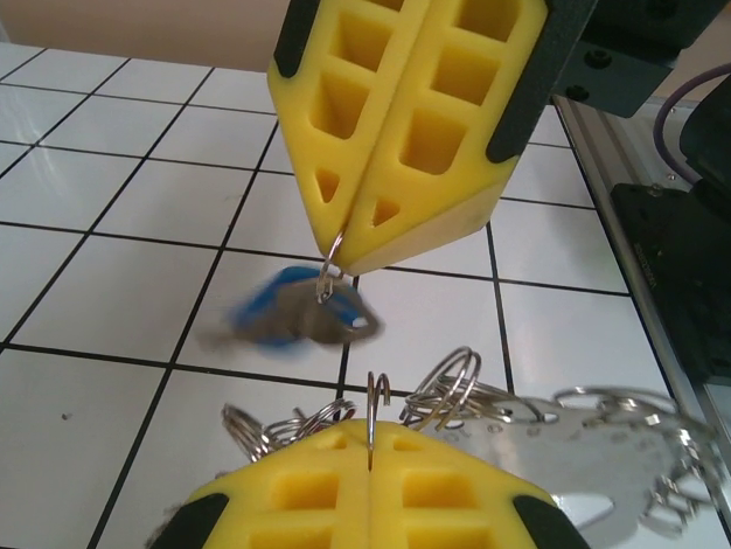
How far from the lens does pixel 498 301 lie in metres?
0.32

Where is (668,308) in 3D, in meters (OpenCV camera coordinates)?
(0.210, 0.024, 0.318)

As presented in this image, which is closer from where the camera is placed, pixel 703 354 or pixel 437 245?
pixel 437 245

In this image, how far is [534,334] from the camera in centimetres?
30.4

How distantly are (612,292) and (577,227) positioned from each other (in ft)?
0.24

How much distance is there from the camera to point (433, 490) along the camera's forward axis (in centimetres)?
7.3

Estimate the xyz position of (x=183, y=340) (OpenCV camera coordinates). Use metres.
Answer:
(-0.111, 0.040, 0.281)

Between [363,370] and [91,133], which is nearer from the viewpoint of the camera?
[363,370]

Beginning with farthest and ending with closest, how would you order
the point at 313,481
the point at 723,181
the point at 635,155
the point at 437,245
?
the point at 635,155 > the point at 723,181 > the point at 437,245 > the point at 313,481

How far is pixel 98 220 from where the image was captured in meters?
0.35

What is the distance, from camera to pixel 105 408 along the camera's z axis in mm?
248

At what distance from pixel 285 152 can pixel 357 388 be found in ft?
0.82

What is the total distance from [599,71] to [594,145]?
16.13 inches

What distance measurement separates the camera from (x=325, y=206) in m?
0.09

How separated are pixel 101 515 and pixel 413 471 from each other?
209mm

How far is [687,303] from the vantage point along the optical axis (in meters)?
0.32

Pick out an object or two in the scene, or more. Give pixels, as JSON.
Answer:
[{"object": "small ring", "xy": [329, 275]}, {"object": "keyring", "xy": [600, 442]}]

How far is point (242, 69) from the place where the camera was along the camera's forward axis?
59.1 centimetres
